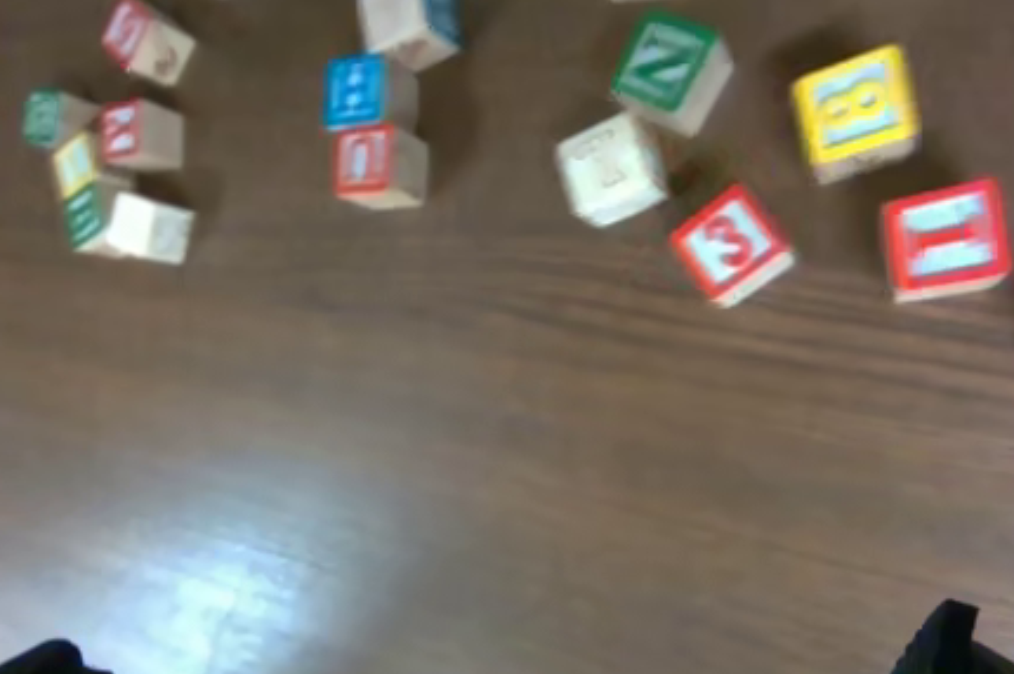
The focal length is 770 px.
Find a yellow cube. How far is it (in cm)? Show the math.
Location: (854, 97)
Endpoints: (841, 63), (875, 166)
Apparent size = sqrt((875 - 841)^2 + (166 - 63)^2) = 108 px
Physical size ≈ 3.6 cm
Depth = focal length * physical size / apparent size = 770 * 3.6 / 108 = 25.7 cm
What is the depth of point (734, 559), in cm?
29.9
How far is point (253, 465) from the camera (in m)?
0.418
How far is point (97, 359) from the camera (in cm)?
47.7
